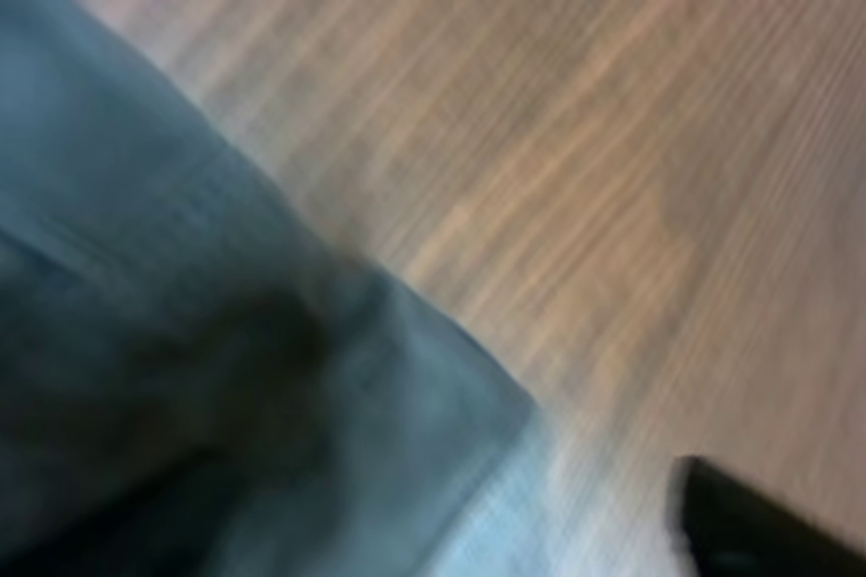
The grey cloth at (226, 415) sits 5cm from the gripper's fingertips.
